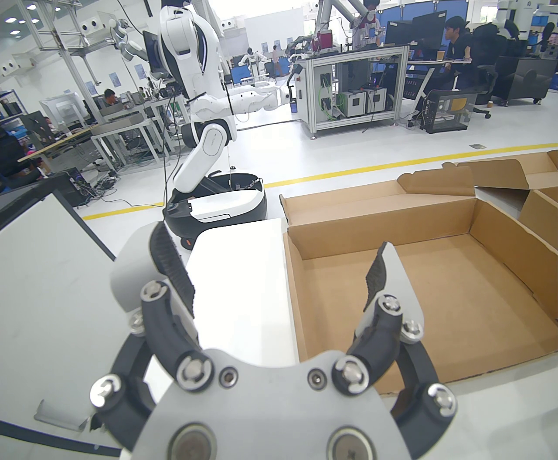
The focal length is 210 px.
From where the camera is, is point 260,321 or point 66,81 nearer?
point 260,321

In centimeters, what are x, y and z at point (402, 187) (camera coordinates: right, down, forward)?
(34.0, -11.9, 53.4)

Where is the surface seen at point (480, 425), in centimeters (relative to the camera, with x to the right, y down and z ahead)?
(19.4, 18.0, 16.3)

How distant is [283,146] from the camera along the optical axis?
9.079 feet

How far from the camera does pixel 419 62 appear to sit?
2.216 m

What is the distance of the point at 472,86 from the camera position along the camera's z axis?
224.8cm

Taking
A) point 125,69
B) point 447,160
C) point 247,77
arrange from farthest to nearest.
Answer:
1. point 247,77
2. point 125,69
3. point 447,160

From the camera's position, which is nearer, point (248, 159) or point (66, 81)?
point (248, 159)

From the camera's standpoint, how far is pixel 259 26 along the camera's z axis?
4.021 meters

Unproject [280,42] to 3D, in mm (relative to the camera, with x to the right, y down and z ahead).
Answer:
(165, -3981, 4162)

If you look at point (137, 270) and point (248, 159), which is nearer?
point (137, 270)

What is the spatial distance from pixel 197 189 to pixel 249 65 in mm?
4592

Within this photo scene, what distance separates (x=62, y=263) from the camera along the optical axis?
0.374m

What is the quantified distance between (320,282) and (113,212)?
2640 millimetres

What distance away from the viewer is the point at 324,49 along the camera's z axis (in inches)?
95.46

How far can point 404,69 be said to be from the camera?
2387 millimetres

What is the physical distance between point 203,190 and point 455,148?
251.2 cm

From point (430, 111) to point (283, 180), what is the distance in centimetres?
198.3

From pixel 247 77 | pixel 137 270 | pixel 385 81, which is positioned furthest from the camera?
pixel 247 77

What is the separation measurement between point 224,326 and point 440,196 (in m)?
0.444

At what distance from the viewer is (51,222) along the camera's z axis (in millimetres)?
374

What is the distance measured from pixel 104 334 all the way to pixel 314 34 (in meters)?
3.617

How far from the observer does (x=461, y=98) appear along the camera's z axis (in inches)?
87.20
